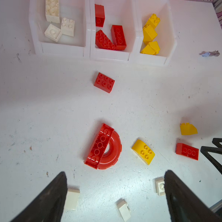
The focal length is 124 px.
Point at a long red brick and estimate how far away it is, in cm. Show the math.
Position in the image: (187, 151)
Endpoints: (176, 147), (198, 154)
Size in pixels = √((198 − 176)² + (154 − 147)²) = 23 px
True size ≈ 7.2 cm
Distance = focal length × true size ÷ size in pixels = 124 × 7.2 ÷ 23 = 38.8 cm
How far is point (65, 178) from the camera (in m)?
0.097
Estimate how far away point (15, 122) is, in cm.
27.0
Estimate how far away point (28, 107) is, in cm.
28.3
